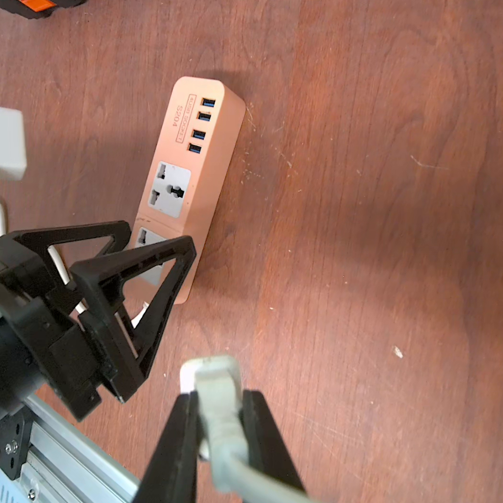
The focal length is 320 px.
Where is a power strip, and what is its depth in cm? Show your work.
Location: (204, 118)
Opposite edges: (148, 177), (218, 198)
Span in the image = sqrt((218 - 148)**2 + (198 - 177)**2) = 73 px
Physical span ~ 5.7 cm
Depth = focal length * physical span / span in the image = 320 * 5.7 / 73 = 25.0 cm
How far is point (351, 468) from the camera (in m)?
0.188
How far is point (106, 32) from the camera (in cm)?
34.8
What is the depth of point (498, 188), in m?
0.162
